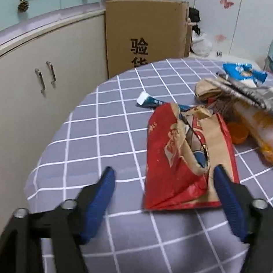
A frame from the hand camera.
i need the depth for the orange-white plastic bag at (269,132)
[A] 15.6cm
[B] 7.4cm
A
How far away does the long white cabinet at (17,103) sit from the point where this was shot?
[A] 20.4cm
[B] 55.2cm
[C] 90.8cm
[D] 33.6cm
B
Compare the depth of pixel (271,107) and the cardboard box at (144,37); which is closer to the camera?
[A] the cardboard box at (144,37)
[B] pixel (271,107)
B
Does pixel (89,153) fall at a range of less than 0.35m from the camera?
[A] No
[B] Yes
B
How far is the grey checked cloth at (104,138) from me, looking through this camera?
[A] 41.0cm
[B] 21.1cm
B
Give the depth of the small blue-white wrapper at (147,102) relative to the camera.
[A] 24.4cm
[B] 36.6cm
A
